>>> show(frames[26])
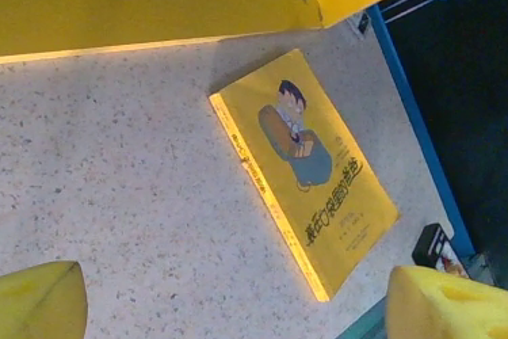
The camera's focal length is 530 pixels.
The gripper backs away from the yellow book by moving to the left.
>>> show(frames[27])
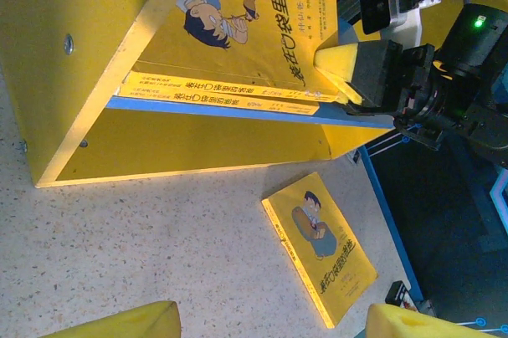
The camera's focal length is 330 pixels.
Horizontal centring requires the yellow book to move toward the right.
